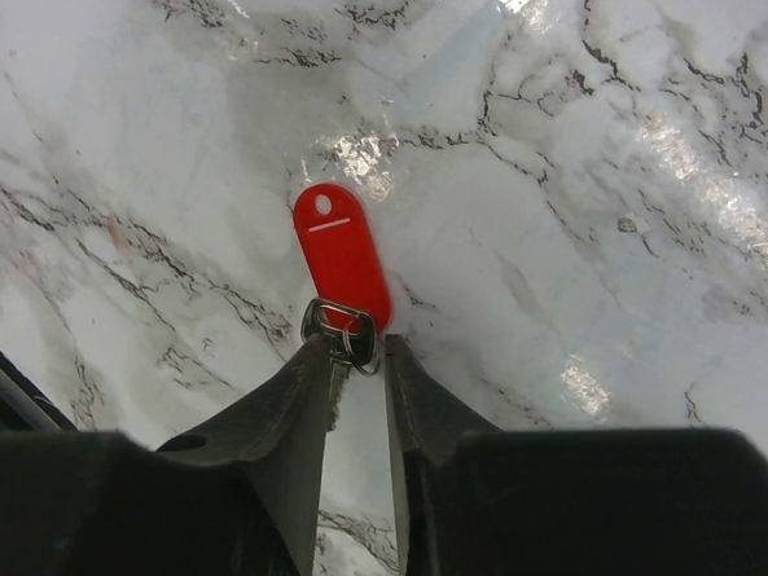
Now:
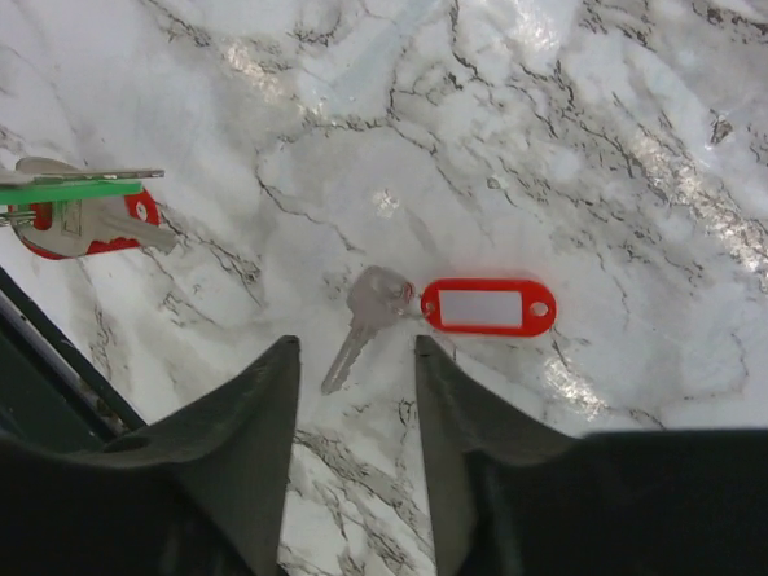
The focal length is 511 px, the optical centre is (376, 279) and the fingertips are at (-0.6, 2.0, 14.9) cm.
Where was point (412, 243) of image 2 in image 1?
[504, 299]
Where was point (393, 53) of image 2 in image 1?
[492, 41]
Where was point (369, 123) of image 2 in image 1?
[451, 138]
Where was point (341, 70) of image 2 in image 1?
[413, 63]
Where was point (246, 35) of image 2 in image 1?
[276, 12]
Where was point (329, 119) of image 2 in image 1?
[393, 132]
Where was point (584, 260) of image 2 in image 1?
[750, 331]
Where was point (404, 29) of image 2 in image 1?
[512, 5]
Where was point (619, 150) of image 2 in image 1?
out of view
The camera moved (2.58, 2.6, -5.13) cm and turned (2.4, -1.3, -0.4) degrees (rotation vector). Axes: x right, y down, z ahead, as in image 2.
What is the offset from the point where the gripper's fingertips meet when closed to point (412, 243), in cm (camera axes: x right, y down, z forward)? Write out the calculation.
In image 1: (504, 299)
Lens distortion: small
Without the rotation = (504, 299) rotated by (-2.4, 1.3, 0.4) degrees = (517, 322)
Parallax in x = 517 - 412 = 105 px
Pixels from centre = 517 - 376 = 141 px
Depth = (focal length · move right - pixels from centre · move ahead) / parallax = (511 · 2.58 - 141 · (-5.13)) / 105 = (1318.38 - (-723.33)) / 105 = 2041.71 / 105 = 19.4 cm
Right of the camera = (x - centre x) · depth / focal length = (412 - 376) · 19.4 / 511 = 1.4 cm
Down from the camera = (y - centre y) · depth / focal length = (243 - 279) · 19.4 / 511 = -1.4 cm
Offset = (right, down, depth) - fingertips = (1.4, -1.4, 19.4) - (-0.6, 2.0, 14.9) = (2.0, -3.4, 4.5) cm
Would the fingertips close on that exact spot? no
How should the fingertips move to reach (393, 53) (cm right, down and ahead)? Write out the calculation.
In image 1: (492, 41)
Lens distortion: small
Without the rotation = (492, 41) rotated by (-2.4, 1.3, 0.4) degrees = (504, 66)
Parallax in x = 504 - 393 = 111 px
Pixels from centre = 504 - 376 = 128 px
Depth = (focal length · move right - pixels from centre · move ahead) / parallax = (511 · 2.58 - 128 · (-5.13)) / 111 = (1318.38 - (-656.64)) / 111 = 1975.02 / 111 = 17.8 cm
Right of the camera = (x - centre x) · depth / focal length = (393 - 376) · 17.8 / 511 = 0.6 cm
Down from the camera = (y - centre y) · depth / focal length = (53 - 279) · 17.8 / 511 = -7.9 cm
Offset = (right, down, depth) - fingertips = (0.6, -7.9, 17.8) - (-0.6, 2.0, 14.9) = (1.2, -9.9, 2.9) cm
Would the fingertips close on that exact spot? no
